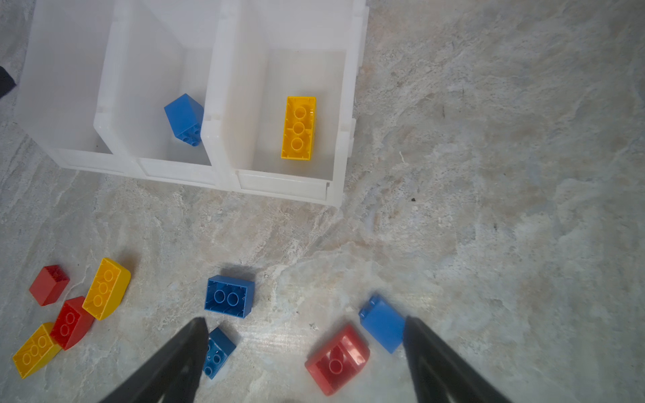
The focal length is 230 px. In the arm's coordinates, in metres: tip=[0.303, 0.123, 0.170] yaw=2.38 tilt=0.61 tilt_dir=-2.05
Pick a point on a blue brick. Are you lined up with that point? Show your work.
Blue brick: pixel (229, 293)
Going straight down, the gripper lands at: (331, 268)
Error right in the picture ≈ -0.112 m
Error up in the picture ≈ -0.025 m
Picture right, in the arm's axes = (cos(yaw), sin(yaw)) = (cos(2.38), sin(2.38)) = (-0.724, 0.690)
Picture up, in the arm's axes = (-sin(yaw), cos(yaw)) = (-0.690, -0.724)
Move = error right × picture right + error up × picture up = -0.112 × (-0.724, 0.690) + (-0.025) × (-0.690, -0.724) = (0.098, -0.059) m
New position = tip + move = (0.303, 0.123) + (0.098, -0.059) = (0.401, 0.064) m
Distance to move = √(0.098² + (-0.059)²) = 0.114 m
Lined up (within 0.02 m)? 0.114 ≥ 0.02, so no
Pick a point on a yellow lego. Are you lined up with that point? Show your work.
Yellow lego: pixel (301, 105)
Going straight down, the gripper lands at: (331, 268)
Error right in the picture ≈ -0.028 m
Error up in the picture ≈ 0.165 m
Picture right, in the arm's axes = (cos(yaw), sin(yaw)) = (cos(2.38), sin(2.38)) = (-0.724, 0.690)
Picture up, in the arm's axes = (-sin(yaw), cos(yaw)) = (-0.690, -0.724)
Move = error right × picture right + error up × picture up = -0.028 × (-0.724, 0.690) + 0.165 × (-0.690, -0.724) = (-0.094, -0.139) m
New position = tip + move = (0.303, 0.123) + (-0.094, -0.139) = (0.209, -0.016) m
Distance to move = √((-0.094)² + (-0.139)²) = 0.168 m
Lined up (within 0.02 m)? 0.168 ≥ 0.02, so no
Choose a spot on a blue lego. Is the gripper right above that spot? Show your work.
Blue lego: pixel (184, 112)
Going straight down, the gripper lands at: (331, 268)
Error right in the picture ≈ -0.159 m
Error up in the picture ≈ 0.164 m
Picture right, in the arm's axes = (cos(yaw), sin(yaw)) = (cos(2.38), sin(2.38)) = (-0.724, 0.690)
Picture up, in the arm's axes = (-sin(yaw), cos(yaw)) = (-0.690, -0.724)
Move = error right × picture right + error up × picture up = -0.159 × (-0.724, 0.690) + 0.164 × (-0.690, -0.724) = (0.002, -0.228) m
New position = tip + move = (0.303, 0.123) + (0.002, -0.228) = (0.305, -0.105) m
Distance to move = √(0.002² + (-0.228)²) = 0.228 m
Lined up (within 0.02 m)? 0.228 ≥ 0.02, so no
